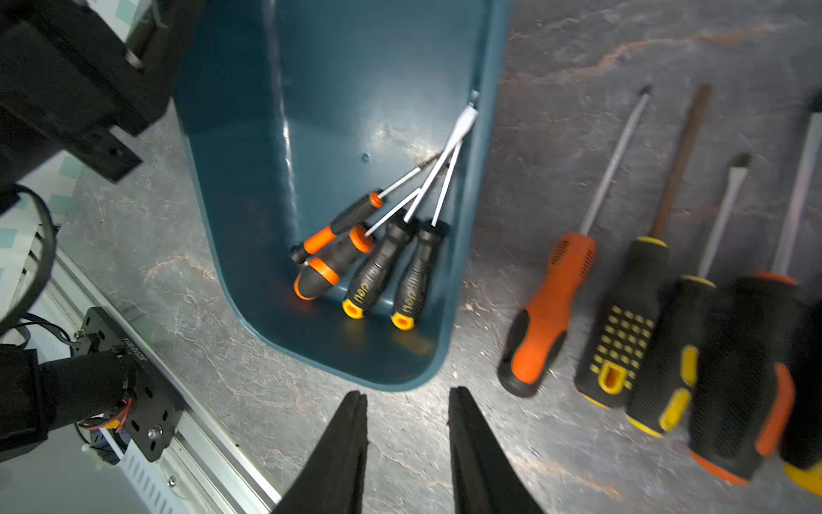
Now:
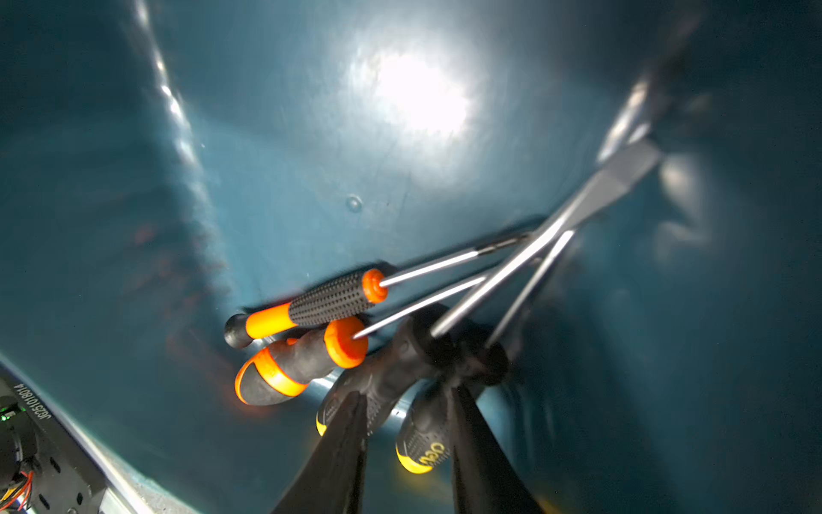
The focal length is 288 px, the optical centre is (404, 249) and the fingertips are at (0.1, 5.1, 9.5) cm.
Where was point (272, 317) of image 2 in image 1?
[320, 234]
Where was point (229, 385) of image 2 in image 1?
[290, 290]
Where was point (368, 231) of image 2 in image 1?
[371, 173]
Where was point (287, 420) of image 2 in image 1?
[323, 310]
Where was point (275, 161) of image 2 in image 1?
[329, 140]
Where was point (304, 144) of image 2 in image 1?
[344, 128]
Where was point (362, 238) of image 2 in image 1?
[368, 176]
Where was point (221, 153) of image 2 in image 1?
[303, 141]
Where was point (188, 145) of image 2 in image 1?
[288, 139]
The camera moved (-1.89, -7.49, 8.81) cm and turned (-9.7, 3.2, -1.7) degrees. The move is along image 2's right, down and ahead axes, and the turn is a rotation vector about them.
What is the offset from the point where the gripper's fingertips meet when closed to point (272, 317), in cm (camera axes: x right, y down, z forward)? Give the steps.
Same point in image 1: (320, 234)
Lens distortion: small
Without the rotation = (320, 234) rotated by (9.7, -3.2, 1.7) degrees = (301, 181)
Parallax in y = 181 - 317 = -136 px
Pixels from centre = 181 - 249 = -68 px
Depth = (focal length * move down - pixels from centre * move ahead) / parallax = (288 * (-7.49) - (-68) * 8.81) / (-136) = (-2157.12 - (-599.08)) / (-136) = -1558.04 / (-136) = 11.5 cm
Right of the camera ≈ -5.3 cm
Down from the camera ≈ 2.5 cm
Offset = (right, down, depth) - fingertips = (-5.3, 2.5, 11.5) - (0.1, 5.1, 9.5) = (-5.4, -2.6, 2.0) cm
Between the fingers? no
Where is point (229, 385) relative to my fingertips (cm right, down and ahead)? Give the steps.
Same point in image 1: (290, 290)
Lens distortion: small
Without the rotation = (290, 290) rotated by (9.7, -3.2, 1.7) degrees = (272, 238)
Parallax in y = 238 - 385 = -147 px
Pixels from centre = 238 - 249 = -11 px
Depth = (focal length * move down - pixels from centre * move ahead) / parallax = (288 * (-7.49) - (-11) * 8.81) / (-147) = (-2157.12 - (-96.91)) / (-147) = -2060.21 / (-147) = 14.0 cm
Right of the camera ≈ -8.6 cm
Down from the camera ≈ 6.2 cm
Offset = (right, down, depth) - fingertips = (-8.6, 6.2, 14.0) - (0.1, 5.1, 9.5) = (-8.7, 1.1, 4.5) cm
Between the fingers? no
